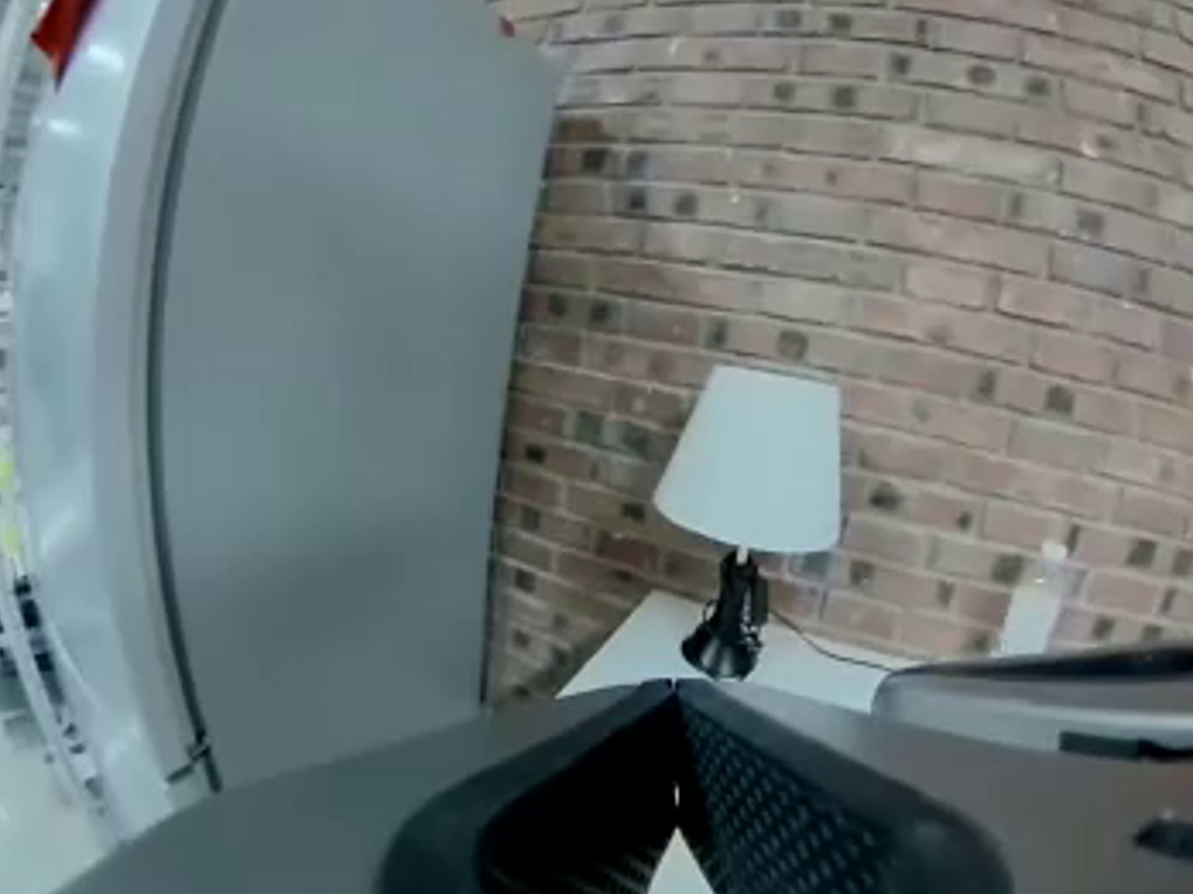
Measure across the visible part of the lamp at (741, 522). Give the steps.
Physical size ≈ 17.4 cm
Edge pixels: (673, 522), (838, 522)
Apparent size = 838 - 673 = 165 px
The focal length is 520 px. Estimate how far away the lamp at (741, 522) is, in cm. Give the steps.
Depth = focal length * physical size / apparent size = 520 * 17.4 / 165 = 54.8 cm
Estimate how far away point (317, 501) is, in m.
0.465
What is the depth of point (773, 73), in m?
0.646
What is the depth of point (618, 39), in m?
0.707
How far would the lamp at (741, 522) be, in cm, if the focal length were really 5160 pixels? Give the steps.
Depth = focal length * physical size / apparent size = 5160 * 17.4 / 165 = 544.1 cm
